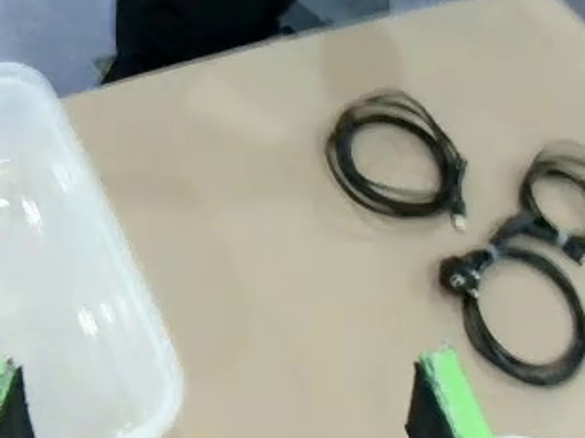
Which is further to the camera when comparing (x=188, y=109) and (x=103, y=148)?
(x=188, y=109)

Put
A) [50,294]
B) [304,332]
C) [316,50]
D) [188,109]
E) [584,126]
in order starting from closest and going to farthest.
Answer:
[50,294]
[304,332]
[188,109]
[316,50]
[584,126]

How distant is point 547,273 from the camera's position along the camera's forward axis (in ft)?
2.369

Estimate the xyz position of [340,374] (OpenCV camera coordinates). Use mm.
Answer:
(43, 134, 585)

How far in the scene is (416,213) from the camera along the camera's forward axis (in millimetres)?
699

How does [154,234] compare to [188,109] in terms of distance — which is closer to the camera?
[154,234]

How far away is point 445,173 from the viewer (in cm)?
74.2

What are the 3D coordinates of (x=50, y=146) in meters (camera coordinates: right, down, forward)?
(-0.189, -0.056, 0.515)

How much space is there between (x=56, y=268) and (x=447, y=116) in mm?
498

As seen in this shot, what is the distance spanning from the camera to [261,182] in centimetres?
67.8

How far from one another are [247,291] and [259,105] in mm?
228

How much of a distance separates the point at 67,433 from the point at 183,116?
1.141 ft

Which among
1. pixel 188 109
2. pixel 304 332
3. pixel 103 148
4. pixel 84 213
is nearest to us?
pixel 84 213

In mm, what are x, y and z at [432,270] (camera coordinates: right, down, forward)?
(140, 51, 679)

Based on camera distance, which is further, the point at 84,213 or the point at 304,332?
the point at 304,332

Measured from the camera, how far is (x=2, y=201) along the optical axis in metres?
0.568

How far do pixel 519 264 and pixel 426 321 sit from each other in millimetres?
147

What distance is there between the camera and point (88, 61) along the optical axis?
188.1 cm

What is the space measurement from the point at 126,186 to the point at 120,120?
8.1 cm

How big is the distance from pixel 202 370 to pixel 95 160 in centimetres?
22.9

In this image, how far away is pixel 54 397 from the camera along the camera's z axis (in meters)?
0.493

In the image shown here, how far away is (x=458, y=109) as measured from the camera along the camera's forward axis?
2.728 feet

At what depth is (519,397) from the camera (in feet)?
2.053
